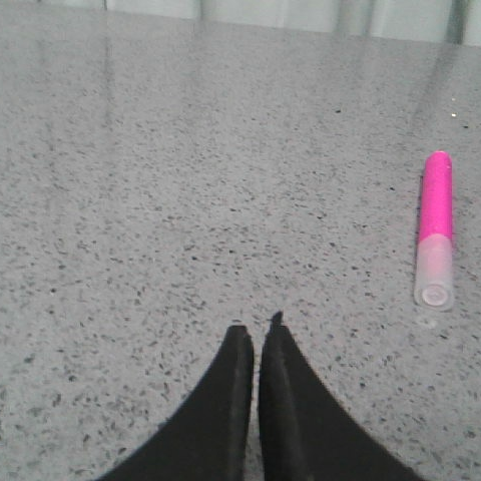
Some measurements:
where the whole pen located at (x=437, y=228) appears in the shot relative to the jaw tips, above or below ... above
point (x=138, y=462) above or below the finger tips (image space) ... below
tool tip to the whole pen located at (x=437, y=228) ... 15.1 cm
